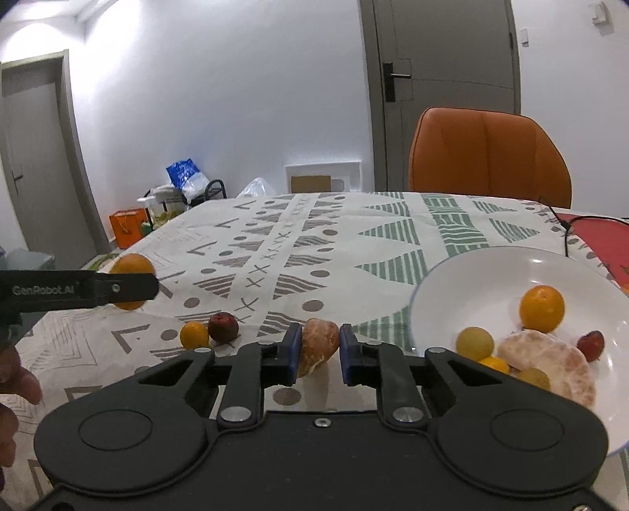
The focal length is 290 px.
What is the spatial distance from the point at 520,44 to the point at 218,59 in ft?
5.95

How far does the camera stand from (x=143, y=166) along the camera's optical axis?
76.73 inches

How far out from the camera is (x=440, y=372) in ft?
0.24

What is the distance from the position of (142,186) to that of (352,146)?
1718mm

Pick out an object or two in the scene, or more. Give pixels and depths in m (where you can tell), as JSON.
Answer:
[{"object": "orange chair", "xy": [488, 157], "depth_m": 0.658}, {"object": "black cable", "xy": [566, 232]}, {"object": "white plate", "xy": [491, 267], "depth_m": 0.227}]

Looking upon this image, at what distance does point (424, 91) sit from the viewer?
4.431ft

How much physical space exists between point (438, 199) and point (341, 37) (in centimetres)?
140.2

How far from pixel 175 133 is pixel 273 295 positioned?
203.6cm

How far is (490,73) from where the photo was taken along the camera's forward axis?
118.9cm

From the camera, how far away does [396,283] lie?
0.27m

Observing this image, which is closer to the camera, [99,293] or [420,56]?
[99,293]

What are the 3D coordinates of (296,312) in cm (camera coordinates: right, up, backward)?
(-2.3, -4.6, -25.1)

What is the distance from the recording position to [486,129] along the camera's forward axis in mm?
644

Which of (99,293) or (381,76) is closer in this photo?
(99,293)

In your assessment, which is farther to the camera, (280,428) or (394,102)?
(394,102)

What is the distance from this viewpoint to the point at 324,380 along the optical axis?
185 mm

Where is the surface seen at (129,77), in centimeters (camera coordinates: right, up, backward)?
(-149.6, 140.7, -157.3)

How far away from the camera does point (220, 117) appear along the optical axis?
1.67m
